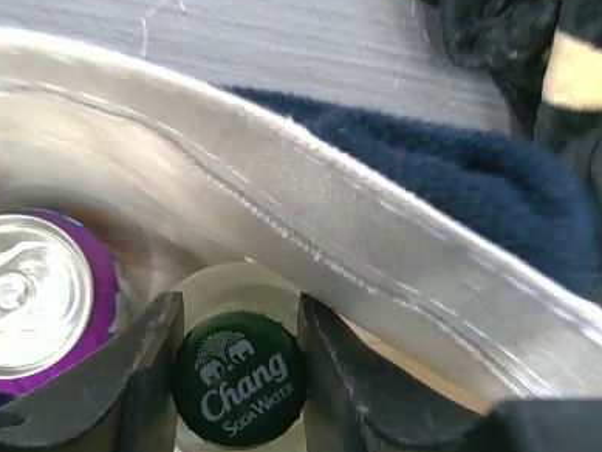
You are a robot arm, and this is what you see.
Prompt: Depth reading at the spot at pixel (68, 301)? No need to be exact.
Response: 0.19 metres.

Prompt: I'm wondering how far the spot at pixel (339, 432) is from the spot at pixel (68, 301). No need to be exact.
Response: 0.14 metres.

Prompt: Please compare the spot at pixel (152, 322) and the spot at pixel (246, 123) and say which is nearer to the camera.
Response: The spot at pixel (246, 123).

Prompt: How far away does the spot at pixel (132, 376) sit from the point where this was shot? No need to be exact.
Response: 0.09 metres.

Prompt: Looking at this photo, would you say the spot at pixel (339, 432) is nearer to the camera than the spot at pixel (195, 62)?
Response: Yes.

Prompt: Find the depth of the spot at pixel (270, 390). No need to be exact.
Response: 0.12 metres.

